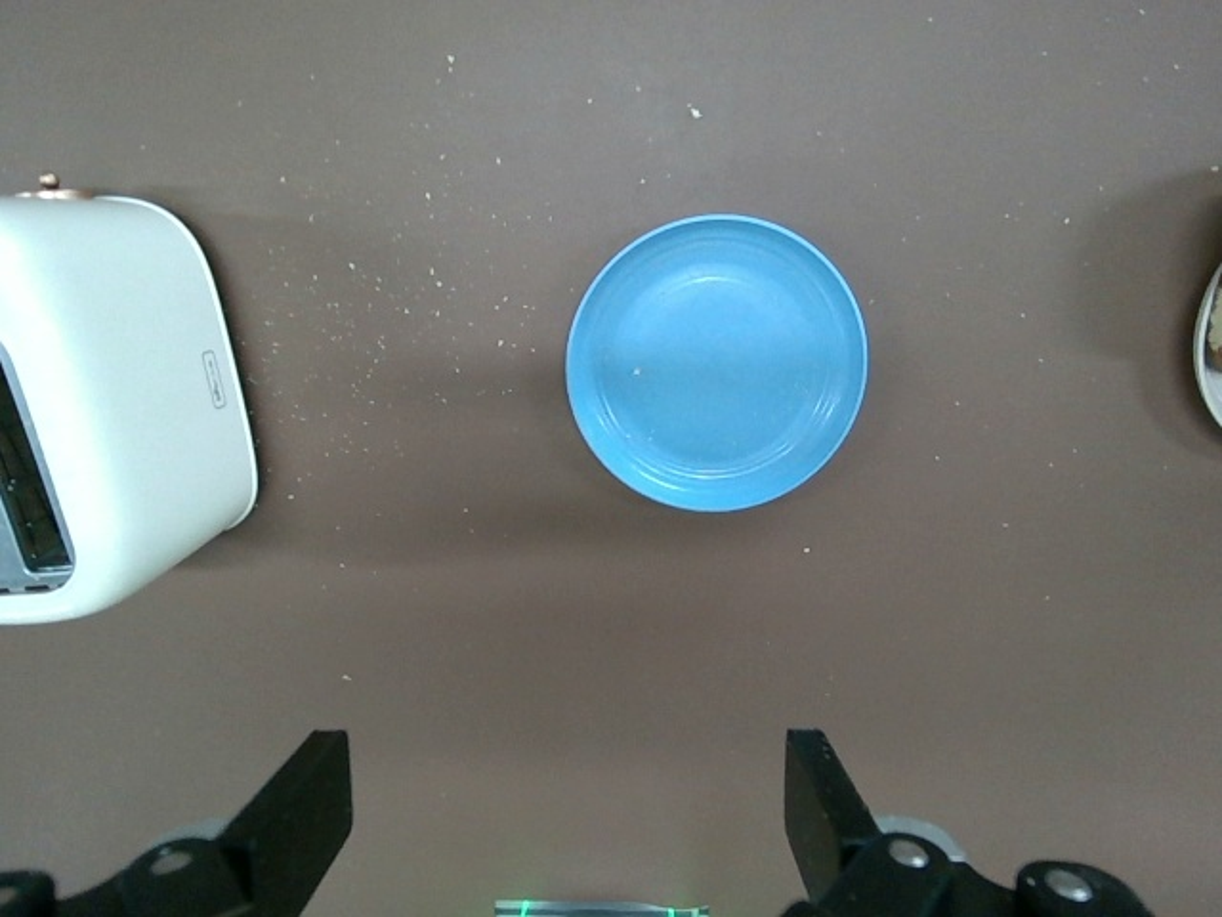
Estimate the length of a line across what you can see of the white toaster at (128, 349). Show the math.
Physical span ≈ 23.8 cm
Endpoints: (128, 199), (128, 595)
Apparent span = 595 - 199 = 396 px
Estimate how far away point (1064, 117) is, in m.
0.46
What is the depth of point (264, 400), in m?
0.53
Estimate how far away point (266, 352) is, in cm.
51.5
